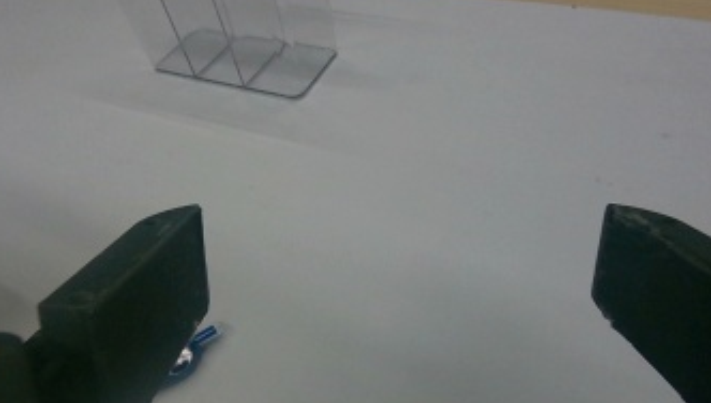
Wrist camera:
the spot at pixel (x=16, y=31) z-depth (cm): 40.3
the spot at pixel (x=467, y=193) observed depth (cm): 23.5
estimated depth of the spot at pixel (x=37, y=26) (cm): 40.5
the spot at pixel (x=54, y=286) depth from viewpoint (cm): 22.5
